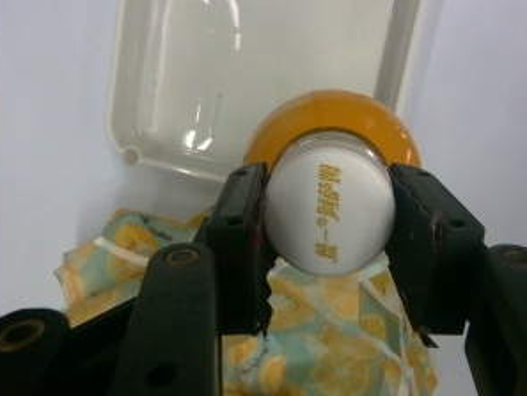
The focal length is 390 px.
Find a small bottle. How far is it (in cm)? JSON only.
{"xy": [327, 142], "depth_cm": 9.1}
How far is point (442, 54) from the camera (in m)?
0.281
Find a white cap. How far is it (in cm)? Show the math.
Position in the image: (330, 199)
Edge pixels: (330, 134), (330, 274)
Apparent size = 274 - 134 = 140 px
Actual size ≈ 3.5 cm
Depth = focal length · actual size / apparent size = 390 · 3.5 / 140 = 9.8 cm
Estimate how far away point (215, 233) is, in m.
0.077
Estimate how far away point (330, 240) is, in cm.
9.4
